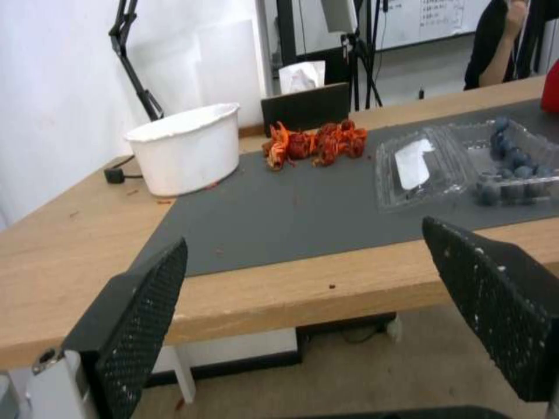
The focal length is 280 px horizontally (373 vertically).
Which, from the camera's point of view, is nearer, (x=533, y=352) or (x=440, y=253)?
(x=533, y=352)

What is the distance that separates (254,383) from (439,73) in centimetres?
296.1

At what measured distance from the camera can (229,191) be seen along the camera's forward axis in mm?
495

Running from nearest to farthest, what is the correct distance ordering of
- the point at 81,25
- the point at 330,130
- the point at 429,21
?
1. the point at 330,130
2. the point at 81,25
3. the point at 429,21

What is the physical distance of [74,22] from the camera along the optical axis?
757 millimetres

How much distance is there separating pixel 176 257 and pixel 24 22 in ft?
3.247

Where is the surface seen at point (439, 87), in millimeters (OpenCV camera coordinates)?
(1677, -985, 2946)

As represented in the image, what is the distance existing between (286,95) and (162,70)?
1.209 ft

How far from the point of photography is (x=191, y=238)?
0.383 m

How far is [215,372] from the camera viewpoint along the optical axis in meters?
1.179

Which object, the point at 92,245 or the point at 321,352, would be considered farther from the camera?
the point at 321,352

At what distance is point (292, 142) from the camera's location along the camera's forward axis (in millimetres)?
572

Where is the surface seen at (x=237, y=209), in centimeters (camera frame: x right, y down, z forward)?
(-6.4, -0.4, 43.4)

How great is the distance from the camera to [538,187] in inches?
11.83

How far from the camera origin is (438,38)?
256.1cm

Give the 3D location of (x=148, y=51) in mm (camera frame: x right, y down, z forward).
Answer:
(-368, -339, 789)

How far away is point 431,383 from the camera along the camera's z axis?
1.018m

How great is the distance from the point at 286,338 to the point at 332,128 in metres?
0.749

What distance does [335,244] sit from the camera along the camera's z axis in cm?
31.9

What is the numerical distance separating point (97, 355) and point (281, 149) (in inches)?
19.19

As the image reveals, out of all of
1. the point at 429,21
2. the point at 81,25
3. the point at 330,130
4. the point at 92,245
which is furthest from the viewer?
the point at 429,21

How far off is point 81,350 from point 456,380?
1.247 metres

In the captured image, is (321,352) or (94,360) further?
(321,352)
